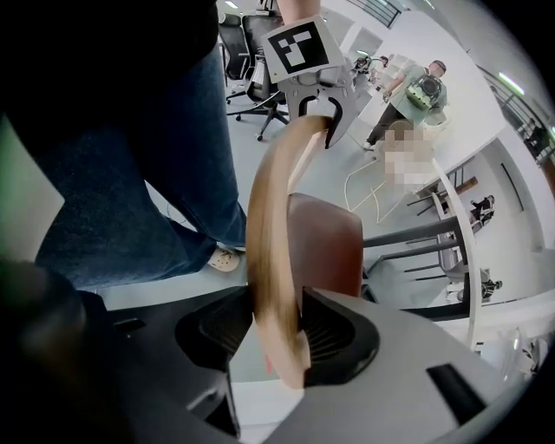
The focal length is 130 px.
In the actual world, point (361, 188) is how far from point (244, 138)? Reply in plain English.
Measured in 3D, the distance from point (361, 188) to point (244, 138) is 123.0 centimetres.

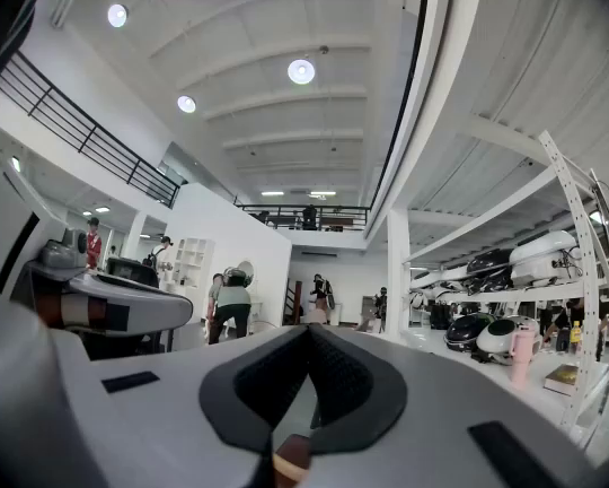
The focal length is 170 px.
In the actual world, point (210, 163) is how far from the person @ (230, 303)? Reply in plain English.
Measured in 3D, the distance from point (210, 163) to the person @ (230, 303) is 542.9 centimetres.

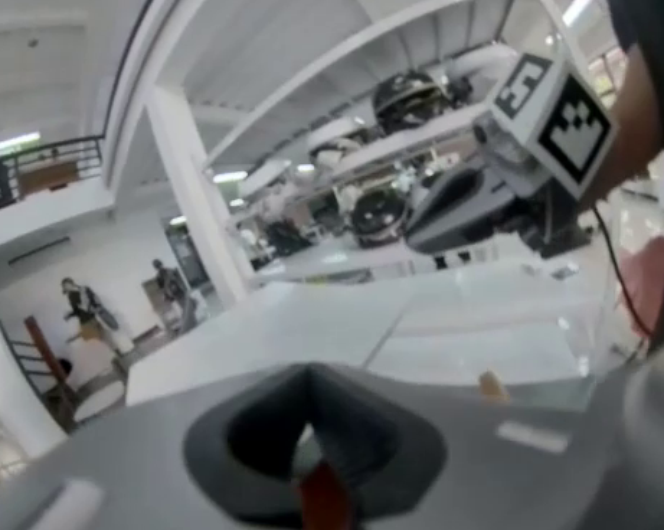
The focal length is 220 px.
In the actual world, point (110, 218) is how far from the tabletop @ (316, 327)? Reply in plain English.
Measured in 3D, the distance from point (110, 218) to the tabletop @ (316, 327) is 477.6 centimetres.

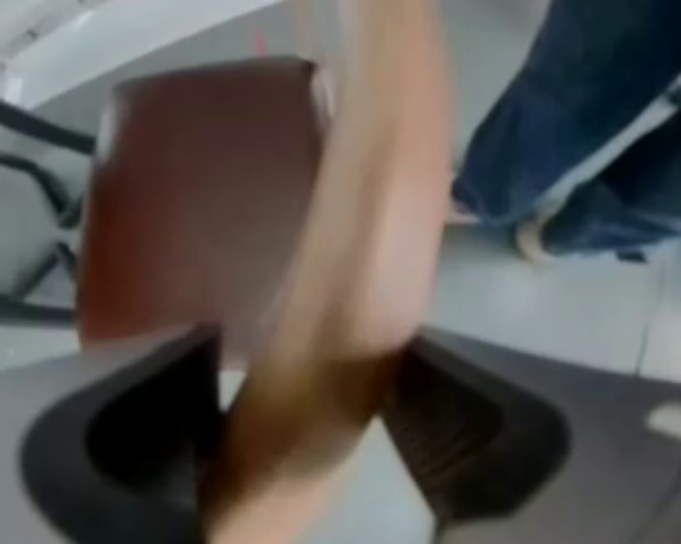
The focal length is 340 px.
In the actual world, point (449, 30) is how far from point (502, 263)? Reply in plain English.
Measured in 3D, the distance from point (449, 30) to point (502, 263) is 65.3 centimetres.

